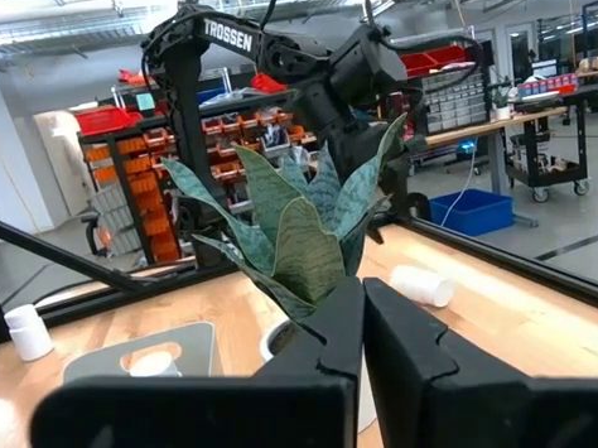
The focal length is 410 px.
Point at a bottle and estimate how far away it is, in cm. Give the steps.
Location: (27, 326)
Opposite edges: (19, 306), (38, 357)
Apparent span = sqrt((38 - 19)^2 + (357 - 306)^2) = 54 px
True span ≈ 7.7 cm
Distance = focal length * true span / apparent span = 410 * 7.7 / 54 = 58.5 cm
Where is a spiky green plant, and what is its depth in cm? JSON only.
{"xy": [300, 247], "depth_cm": 25.9}
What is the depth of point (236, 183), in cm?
227.4
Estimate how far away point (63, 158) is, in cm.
477.4
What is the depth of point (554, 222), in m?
2.752
